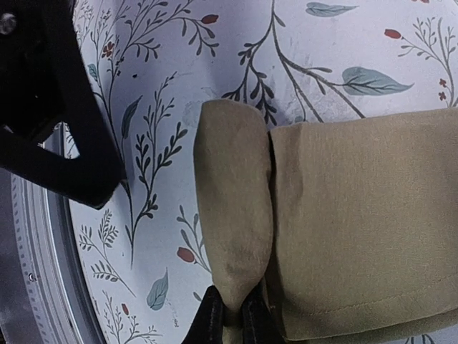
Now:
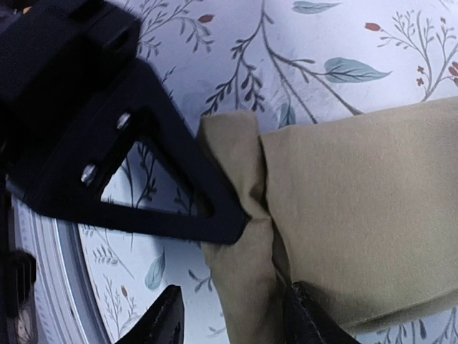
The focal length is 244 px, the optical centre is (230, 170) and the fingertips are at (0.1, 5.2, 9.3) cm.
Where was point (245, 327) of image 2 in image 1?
out of view
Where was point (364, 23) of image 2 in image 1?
[384, 29]
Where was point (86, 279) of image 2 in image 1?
[85, 294]
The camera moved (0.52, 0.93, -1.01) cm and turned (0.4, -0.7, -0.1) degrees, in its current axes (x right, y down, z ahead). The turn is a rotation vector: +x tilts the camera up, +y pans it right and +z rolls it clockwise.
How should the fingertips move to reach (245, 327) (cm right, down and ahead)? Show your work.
Match in image 1: out of view, so can't triangulate
Depth by eye: about 9.3 cm
Right of the camera: about 0.7 cm
Down from the camera: about 7.0 cm
Offset = (right, down, depth) - fingertips = (0.7, 7.0, 9.3) - (0.1, 5.2, 9.3) = (0.6, 1.8, 0.0) cm
Between the fingers? maybe
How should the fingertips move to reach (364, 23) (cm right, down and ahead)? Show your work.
Match in image 1: (384, 29)
Lens distortion: too large to triangulate
Depth by eye: about 9.5 cm
Right of the camera: about 6.8 cm
Down from the camera: about -7.4 cm
Offset = (right, down, depth) - fingertips = (6.8, -7.4, 9.5) - (0.1, 5.2, 9.3) = (6.7, -12.6, 0.2) cm
Between the fingers? no
